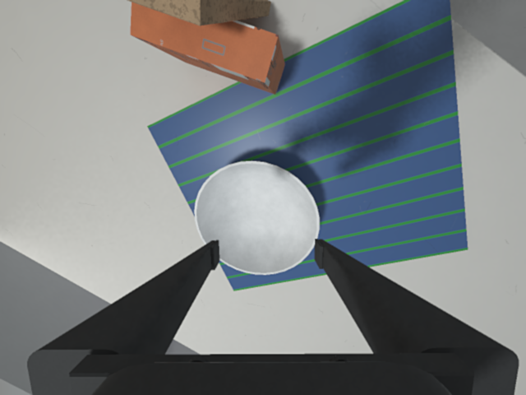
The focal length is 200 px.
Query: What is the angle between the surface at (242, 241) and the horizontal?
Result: 45 deg
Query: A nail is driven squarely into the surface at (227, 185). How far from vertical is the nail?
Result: 47 deg
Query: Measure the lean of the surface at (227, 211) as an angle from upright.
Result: 51 deg
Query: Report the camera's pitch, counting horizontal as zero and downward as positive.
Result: 67 deg
